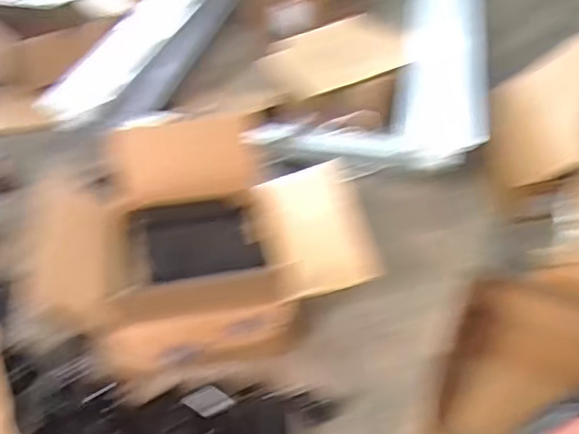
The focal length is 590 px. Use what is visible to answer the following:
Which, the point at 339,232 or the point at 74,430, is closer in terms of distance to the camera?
the point at 74,430

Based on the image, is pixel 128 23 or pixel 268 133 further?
pixel 128 23

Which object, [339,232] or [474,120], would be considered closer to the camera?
[339,232]

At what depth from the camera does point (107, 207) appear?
1107 mm

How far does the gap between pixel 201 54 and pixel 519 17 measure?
1091 mm

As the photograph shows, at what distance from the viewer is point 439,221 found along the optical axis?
3.879ft

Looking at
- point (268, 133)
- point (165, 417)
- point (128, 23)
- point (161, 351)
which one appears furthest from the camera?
point (128, 23)

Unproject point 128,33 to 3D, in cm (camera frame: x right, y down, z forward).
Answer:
(-40.3, -46.2, 147.4)

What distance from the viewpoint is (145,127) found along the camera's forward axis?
1.16m

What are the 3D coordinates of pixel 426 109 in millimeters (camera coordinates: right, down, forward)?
(272, -215, 1190)

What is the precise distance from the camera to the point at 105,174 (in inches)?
44.51

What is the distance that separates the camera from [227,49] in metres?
1.88

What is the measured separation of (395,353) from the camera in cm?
106.8

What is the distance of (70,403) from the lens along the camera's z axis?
87.6 centimetres

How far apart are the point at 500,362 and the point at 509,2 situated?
1550 mm

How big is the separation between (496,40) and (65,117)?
5.040 ft

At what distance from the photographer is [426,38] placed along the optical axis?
1.42 metres

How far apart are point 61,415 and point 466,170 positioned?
0.82 metres

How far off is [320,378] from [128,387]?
334mm

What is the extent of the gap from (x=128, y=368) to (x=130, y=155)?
1.428ft

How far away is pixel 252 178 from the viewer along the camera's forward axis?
124.1 centimetres

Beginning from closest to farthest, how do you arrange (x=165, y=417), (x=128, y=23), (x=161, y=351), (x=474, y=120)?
(x=165, y=417)
(x=161, y=351)
(x=474, y=120)
(x=128, y=23)

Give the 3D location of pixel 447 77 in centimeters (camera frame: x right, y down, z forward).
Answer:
(33.5, -29.7, 127.0)
